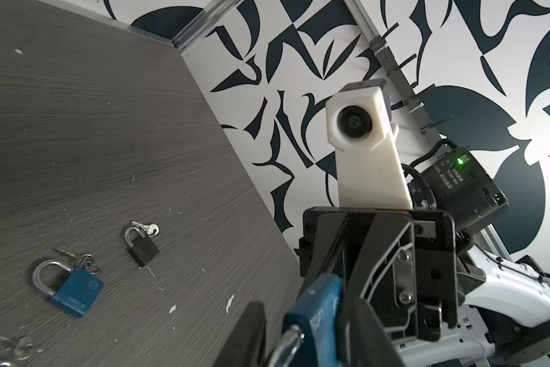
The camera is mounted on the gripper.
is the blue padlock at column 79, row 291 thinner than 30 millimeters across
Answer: No
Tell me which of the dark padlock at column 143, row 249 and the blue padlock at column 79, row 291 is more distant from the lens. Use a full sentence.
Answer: Looking at the dark padlock at column 143, row 249 and the blue padlock at column 79, row 291, the one further back is the dark padlock.
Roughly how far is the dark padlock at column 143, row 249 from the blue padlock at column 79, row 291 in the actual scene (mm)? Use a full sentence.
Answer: Measured in 3D, the distance from the dark padlock at column 143, row 249 to the blue padlock at column 79, row 291 is 91 millimeters.
